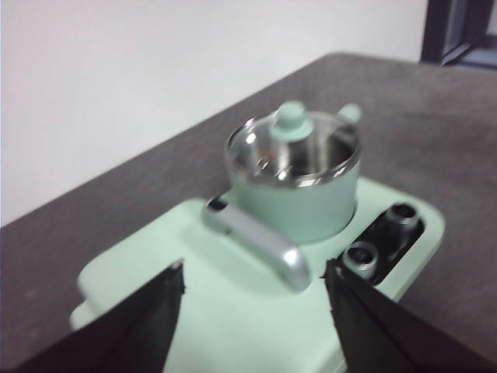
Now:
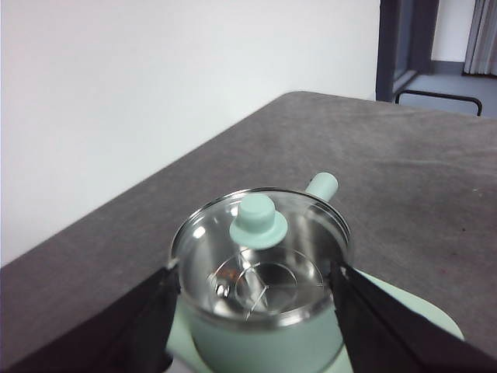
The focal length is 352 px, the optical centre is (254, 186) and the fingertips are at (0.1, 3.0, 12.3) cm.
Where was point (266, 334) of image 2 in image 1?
[289, 192]
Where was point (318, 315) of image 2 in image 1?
[326, 183]
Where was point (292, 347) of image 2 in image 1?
[307, 207]
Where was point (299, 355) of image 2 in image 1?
[312, 215]
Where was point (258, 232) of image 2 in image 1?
[290, 129]
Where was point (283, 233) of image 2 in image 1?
[308, 132]
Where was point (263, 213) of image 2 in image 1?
[295, 115]
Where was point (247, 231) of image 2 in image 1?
[283, 128]
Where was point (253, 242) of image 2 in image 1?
[286, 135]
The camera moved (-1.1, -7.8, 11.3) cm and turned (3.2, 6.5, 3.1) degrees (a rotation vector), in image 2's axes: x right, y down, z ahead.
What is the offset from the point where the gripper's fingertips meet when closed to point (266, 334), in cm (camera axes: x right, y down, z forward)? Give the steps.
Match in image 1: (289, 192)
Lens distortion: small
Corrected for the turn = (289, 192) rotated by (-3.2, -6.5, -3.1) degrees = (250, 211)
Disparity in y = 211 - 334 = -123 px
Pixels from centre = 211 - 186 = 25 px
Depth = (focal length * move down - pixels from centre * move ahead) / disparity = (352 * (-7.8) - 25 * 11.3) / (-123) = (-2745.6 - 282.5) / (-123) = -3028.1 / (-123) = 24.6 cm
Right of the camera = (x - centre x) * depth / focal length = (266 - 254) * 24.6 / 352 = 0.8 cm
Down from the camera = (y - centre y) * depth / focal length = (334 - 186) * 24.6 / 352 = 10.3 cm
From the fingertips = (right, down, depth) - fingertips = (0.8, 10.3, 24.6) - (0.1, 3.0, 12.3) = (0.7, 7.3, 12.3) cm
Would closing now pinch that exact spot? no
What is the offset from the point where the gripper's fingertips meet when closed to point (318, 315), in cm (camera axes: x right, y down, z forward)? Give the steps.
Match in image 1: (326, 183)
Lens distortion: small
Corrected for the turn = (326, 183) rotated by (-3.2, -6.5, -3.1) degrees = (285, 200)
Disparity in y = 200 - 315 = -115 px
Pixels from centre = 200 - 186 = 14 px
Depth = (focal length * move down - pixels from centre * move ahead) / disparity = (352 * (-7.8) - 14 * 11.3) / (-115) = (-2745.6 - 158.2) / (-115) = -2903.8 / (-115) = 25.3 cm
Right of the camera = (x - centre x) * depth / focal length = (318 - 254) * 25.3 / 352 = 4.6 cm
Down from the camera = (y - centre y) * depth / focal length = (315 - 186) * 25.3 / 352 = 9.3 cm
From the fingertips = (right, down, depth) - fingertips = (4.6, 9.3, 25.3) - (0.1, 3.0, 12.3) = (4.5, 6.3, 13.0) cm
Would closing now pinch that exact spot? no
